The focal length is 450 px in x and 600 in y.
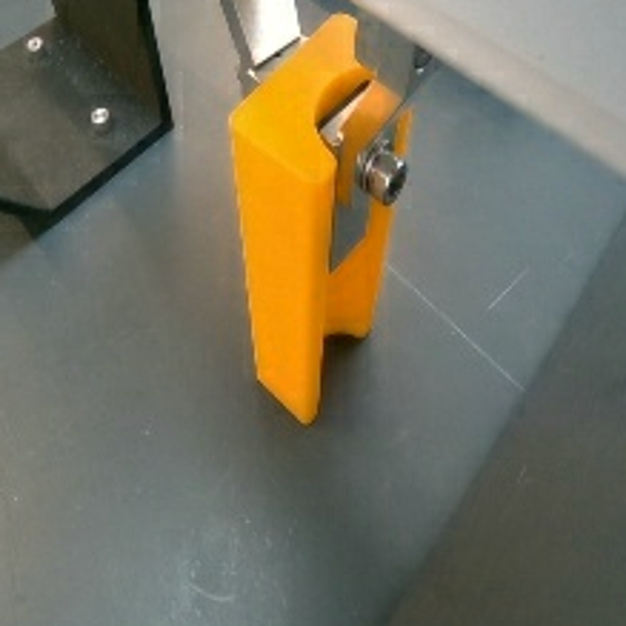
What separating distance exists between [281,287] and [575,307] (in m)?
0.147

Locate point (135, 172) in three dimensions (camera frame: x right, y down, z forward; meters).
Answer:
(-0.097, -0.057, 0.237)

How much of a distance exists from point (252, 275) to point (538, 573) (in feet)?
0.354

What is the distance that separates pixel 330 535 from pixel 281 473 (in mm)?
25

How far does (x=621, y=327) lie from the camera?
177 millimetres

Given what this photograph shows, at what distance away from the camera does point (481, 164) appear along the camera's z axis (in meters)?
0.247

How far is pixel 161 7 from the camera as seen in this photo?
0.996 feet

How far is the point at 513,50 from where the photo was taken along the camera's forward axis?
0.222 ft

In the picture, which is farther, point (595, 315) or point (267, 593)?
point (595, 315)

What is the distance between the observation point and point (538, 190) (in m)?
0.240

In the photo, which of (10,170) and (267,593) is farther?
(10,170)

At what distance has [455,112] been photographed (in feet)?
0.869

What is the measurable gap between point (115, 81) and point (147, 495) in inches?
7.39

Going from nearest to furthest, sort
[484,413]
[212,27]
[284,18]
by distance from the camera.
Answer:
[284,18] → [484,413] → [212,27]

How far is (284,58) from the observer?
0.131m

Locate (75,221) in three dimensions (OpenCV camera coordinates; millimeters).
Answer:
(-122, -35, 222)

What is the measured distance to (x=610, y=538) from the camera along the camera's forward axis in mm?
126

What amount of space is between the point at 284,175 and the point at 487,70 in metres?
0.055

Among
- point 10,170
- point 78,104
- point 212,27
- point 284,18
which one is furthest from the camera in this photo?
point 212,27

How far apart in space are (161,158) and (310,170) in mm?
160

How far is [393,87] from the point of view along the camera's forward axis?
0.353 feet

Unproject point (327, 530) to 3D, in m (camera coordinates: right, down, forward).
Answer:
(0.005, 0.060, 0.166)

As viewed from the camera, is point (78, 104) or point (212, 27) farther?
point (212, 27)
